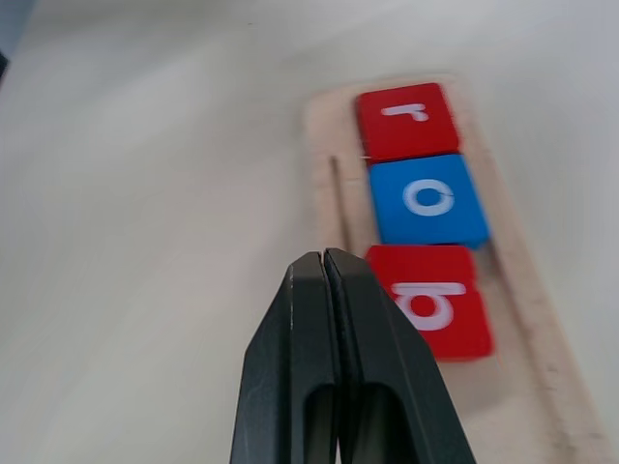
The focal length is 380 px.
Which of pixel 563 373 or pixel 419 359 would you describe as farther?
pixel 563 373

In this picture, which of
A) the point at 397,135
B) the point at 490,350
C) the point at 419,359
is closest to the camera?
the point at 419,359

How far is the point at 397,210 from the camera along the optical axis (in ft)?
0.40

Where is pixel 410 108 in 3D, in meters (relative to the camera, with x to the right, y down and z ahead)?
(0.040, -0.046, 0.143)

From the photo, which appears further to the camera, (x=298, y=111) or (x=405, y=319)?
(x=298, y=111)

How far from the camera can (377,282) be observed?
75 millimetres

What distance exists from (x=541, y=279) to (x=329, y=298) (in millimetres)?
82

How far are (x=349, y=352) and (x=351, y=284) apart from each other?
0.048 ft

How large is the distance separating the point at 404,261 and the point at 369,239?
0.02 meters

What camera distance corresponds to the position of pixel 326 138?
0.15 m

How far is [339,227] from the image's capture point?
0.13m

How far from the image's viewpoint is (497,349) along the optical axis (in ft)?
0.36

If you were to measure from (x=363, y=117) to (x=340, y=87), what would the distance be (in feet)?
0.09

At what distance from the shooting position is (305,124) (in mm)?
157

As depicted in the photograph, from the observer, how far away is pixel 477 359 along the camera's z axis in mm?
100

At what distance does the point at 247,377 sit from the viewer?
6.2 cm

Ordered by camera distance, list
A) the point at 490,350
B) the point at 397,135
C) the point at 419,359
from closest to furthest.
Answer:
1. the point at 419,359
2. the point at 490,350
3. the point at 397,135

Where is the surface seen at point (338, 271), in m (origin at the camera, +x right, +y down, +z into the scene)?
(0.007, 0.008, 0.078)

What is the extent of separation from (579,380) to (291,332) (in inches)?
3.52

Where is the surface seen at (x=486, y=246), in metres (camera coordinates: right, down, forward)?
(0.060, 0.005, 0.125)

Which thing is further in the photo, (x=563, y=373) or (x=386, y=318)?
(x=563, y=373)

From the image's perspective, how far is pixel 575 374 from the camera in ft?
0.34

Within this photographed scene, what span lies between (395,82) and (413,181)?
0.06 meters
